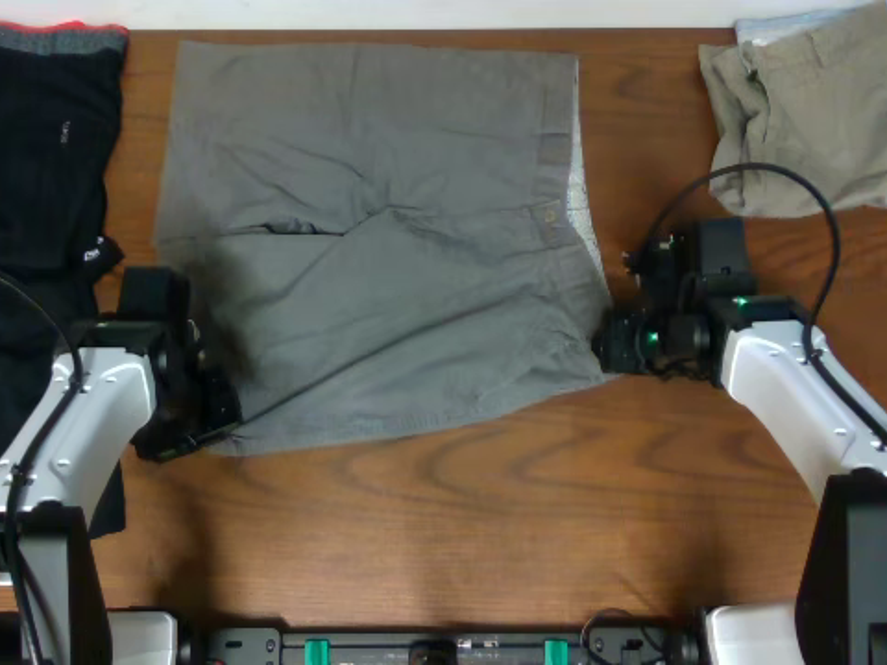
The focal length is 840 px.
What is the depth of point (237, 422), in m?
0.79
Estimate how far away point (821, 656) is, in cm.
47.2
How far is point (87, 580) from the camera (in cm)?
45.4
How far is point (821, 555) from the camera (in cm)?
46.7
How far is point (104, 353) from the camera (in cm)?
60.1
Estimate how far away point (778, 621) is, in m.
0.57
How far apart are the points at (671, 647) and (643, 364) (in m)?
0.25
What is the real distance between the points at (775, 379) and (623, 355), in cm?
24.1
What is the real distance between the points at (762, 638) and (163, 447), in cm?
52.1
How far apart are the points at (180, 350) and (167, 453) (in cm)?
16.2
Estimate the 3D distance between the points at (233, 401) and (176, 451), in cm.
7.1
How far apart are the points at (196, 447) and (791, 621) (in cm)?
51.4
